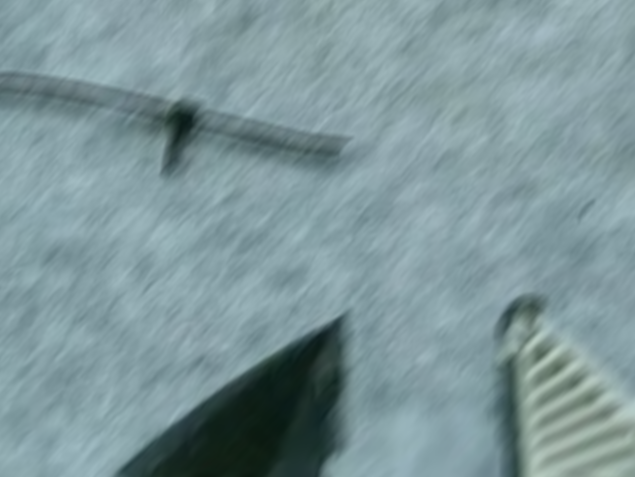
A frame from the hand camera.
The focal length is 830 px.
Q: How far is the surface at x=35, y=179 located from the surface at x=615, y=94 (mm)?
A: About 121 millimeters
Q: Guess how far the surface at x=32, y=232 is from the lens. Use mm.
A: About 181 millimeters
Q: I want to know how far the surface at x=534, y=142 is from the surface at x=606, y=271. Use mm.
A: About 28 millimeters
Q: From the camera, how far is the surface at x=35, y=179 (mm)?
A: About 182 millimeters
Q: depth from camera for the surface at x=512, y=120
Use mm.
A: About 160 millimeters
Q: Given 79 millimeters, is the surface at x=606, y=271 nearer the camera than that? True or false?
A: False
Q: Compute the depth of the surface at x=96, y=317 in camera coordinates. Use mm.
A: About 175 millimeters
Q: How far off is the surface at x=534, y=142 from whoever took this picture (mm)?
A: About 158 millimeters
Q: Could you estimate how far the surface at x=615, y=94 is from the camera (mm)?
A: About 156 millimeters
